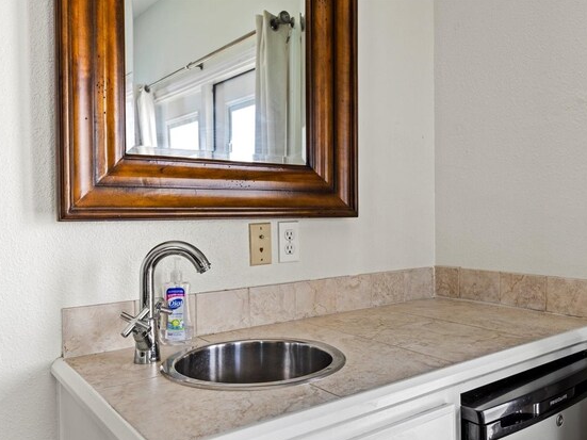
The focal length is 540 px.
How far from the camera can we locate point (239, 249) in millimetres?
1431

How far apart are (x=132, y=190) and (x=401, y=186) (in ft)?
2.98

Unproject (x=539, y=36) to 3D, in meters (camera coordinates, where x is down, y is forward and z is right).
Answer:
(-0.53, 1.55, 0.71)

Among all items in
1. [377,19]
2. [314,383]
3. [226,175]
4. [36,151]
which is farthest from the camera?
[377,19]

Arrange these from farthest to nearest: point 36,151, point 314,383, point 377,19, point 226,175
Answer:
point 377,19 > point 226,175 > point 36,151 > point 314,383

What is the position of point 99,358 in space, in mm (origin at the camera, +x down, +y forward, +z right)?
(297, 1172, -415)

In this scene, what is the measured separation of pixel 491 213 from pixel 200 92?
3.17 ft

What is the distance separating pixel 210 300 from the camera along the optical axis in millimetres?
1371

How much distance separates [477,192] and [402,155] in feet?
0.89

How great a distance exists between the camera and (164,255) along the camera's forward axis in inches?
45.8

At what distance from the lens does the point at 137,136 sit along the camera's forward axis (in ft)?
4.13

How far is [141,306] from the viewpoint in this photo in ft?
3.77

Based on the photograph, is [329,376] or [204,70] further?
[204,70]

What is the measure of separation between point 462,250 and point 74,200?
1213 millimetres

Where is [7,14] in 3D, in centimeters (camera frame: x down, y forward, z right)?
(-42, 113, -58)

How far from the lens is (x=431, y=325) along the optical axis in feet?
4.62

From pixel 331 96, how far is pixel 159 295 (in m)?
0.73

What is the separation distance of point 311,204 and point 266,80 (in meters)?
0.36

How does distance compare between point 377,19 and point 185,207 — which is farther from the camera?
point 377,19

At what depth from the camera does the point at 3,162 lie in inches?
44.2

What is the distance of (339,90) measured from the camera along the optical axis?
5.15ft

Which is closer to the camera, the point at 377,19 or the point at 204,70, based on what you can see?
the point at 204,70

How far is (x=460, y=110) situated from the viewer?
1787 millimetres
